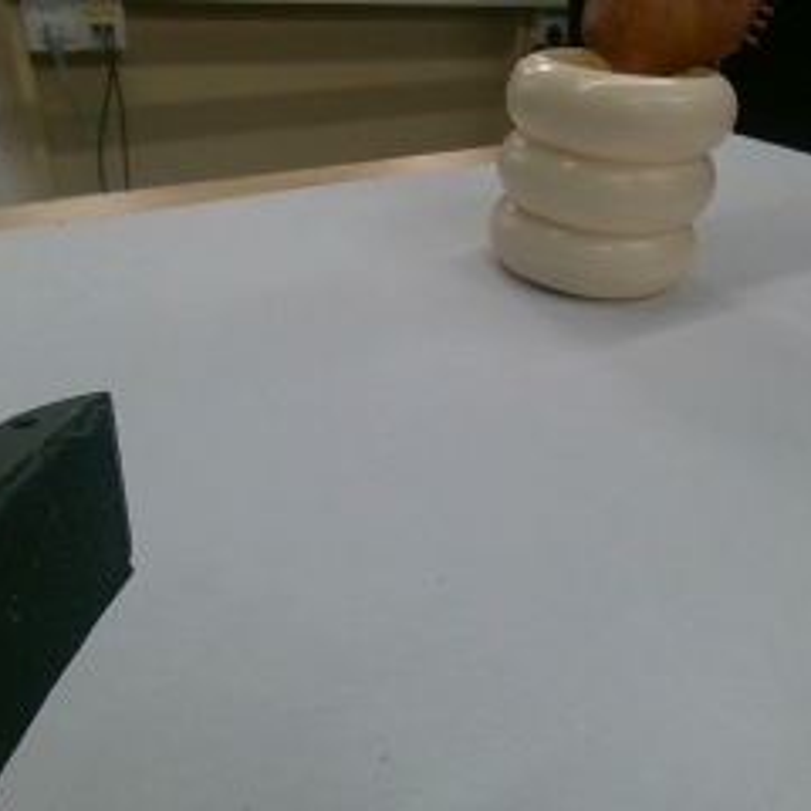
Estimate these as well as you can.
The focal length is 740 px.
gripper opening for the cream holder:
9.9 centimeters
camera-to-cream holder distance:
31.9 centimeters
